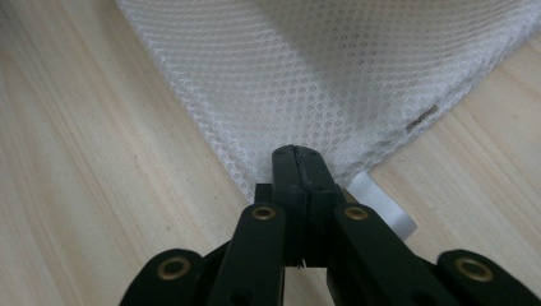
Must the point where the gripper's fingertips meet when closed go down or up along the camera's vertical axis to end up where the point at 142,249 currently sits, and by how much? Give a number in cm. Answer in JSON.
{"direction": "down", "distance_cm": 3.5}

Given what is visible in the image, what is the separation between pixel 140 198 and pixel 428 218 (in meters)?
0.122

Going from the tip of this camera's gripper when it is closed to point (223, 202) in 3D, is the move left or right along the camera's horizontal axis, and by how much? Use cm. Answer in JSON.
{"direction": "left", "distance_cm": 2.9}

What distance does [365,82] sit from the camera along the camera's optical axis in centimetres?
10.8

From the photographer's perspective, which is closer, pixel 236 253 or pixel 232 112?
pixel 236 253

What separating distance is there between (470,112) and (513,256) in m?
0.059

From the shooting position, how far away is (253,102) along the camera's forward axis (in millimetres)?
109

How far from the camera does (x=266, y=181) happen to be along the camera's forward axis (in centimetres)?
10.3

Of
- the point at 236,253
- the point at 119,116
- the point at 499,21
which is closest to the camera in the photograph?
the point at 236,253

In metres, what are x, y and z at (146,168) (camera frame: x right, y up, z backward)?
(-0.056, -0.007, -0.125)

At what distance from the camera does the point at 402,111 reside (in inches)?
4.03

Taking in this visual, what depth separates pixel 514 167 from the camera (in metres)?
0.112

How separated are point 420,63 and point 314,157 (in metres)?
0.061

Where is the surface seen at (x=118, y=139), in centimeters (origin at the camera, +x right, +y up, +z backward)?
(-7.1, 0.6, -12.9)

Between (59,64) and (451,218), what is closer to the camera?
(451,218)

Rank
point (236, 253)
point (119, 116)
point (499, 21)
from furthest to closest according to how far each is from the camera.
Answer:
1. point (119, 116)
2. point (499, 21)
3. point (236, 253)

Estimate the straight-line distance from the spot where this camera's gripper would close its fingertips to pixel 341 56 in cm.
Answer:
5.0

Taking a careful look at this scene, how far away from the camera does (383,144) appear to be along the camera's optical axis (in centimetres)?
10.3

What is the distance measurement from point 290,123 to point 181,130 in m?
0.052

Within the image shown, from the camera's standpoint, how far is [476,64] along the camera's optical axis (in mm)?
103

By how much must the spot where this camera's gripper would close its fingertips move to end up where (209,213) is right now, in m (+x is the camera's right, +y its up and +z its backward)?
(-0.035, -0.020, -0.007)

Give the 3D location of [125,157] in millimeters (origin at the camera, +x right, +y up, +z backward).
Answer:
(-67, -2, -127)

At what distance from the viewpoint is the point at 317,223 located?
0.070m

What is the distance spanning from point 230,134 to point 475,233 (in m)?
0.104

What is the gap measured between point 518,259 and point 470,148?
0.045 meters

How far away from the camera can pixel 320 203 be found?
0.068 meters
